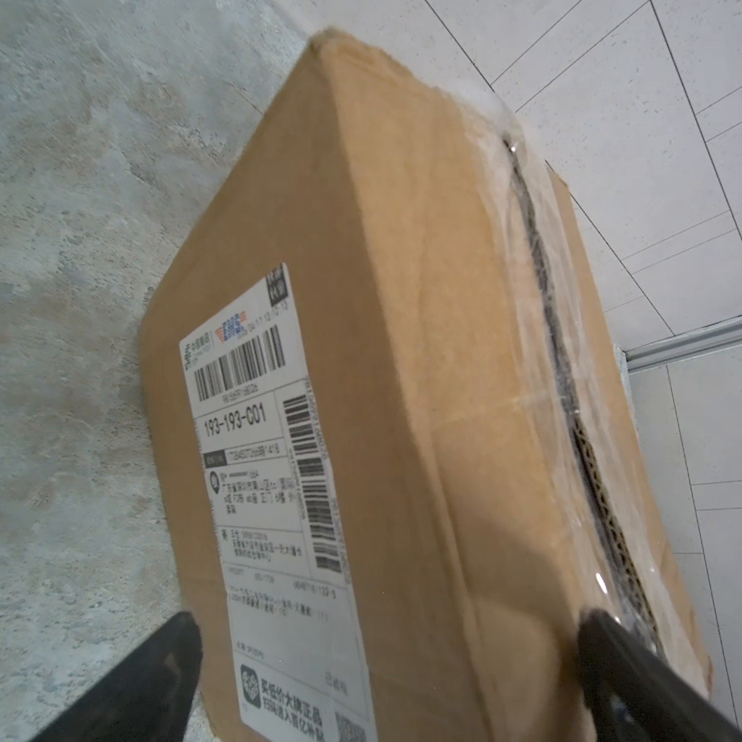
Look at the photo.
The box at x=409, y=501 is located 1.4 inches from the end effector's fingertips.
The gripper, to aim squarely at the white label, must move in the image down.
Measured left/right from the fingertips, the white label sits 0.5 inches left.
